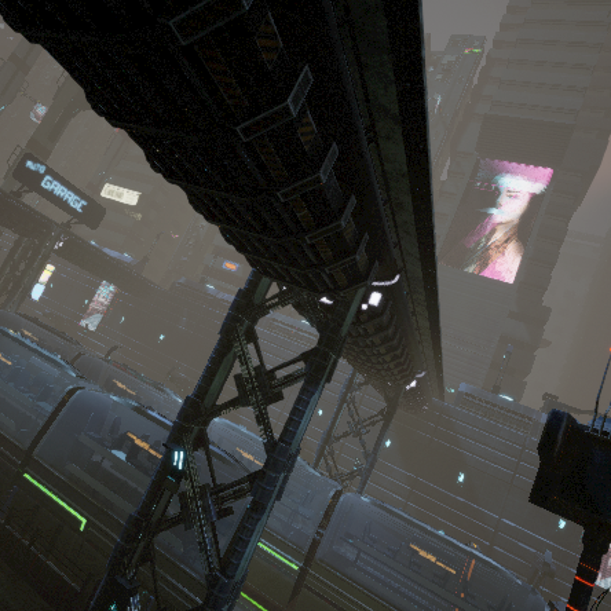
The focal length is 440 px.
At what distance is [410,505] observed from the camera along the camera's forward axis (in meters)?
33.0

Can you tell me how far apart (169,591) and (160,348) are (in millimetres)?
33756

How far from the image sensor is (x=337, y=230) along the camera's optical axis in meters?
7.43

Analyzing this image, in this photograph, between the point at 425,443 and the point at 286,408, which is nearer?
the point at 425,443

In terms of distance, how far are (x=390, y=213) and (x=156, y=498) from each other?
8667mm

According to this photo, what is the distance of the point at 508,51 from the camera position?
59740mm

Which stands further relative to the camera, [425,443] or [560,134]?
[560,134]

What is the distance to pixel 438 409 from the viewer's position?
114 feet

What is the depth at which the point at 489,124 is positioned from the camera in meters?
51.1

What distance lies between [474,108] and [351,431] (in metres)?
52.1

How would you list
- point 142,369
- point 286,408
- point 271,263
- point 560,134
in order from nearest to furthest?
1. point 271,263
2. point 286,408
3. point 142,369
4. point 560,134

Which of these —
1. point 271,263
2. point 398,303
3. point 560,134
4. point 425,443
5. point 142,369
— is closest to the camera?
point 271,263

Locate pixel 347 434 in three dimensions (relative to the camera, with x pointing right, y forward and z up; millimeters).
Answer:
(2132, 22915, -6657)

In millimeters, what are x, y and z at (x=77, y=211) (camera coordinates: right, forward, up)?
(-17579, 33251, 7255)

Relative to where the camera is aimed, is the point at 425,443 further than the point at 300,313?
Yes

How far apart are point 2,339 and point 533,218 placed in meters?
68.2

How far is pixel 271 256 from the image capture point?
353 inches

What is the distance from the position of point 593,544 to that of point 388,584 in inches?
534

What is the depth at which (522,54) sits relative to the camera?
5204cm

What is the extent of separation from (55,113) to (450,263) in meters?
55.5

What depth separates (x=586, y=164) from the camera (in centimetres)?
5182

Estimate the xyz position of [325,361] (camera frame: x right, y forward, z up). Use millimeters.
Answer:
(446, 10250, -1294)

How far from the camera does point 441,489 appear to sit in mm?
32869
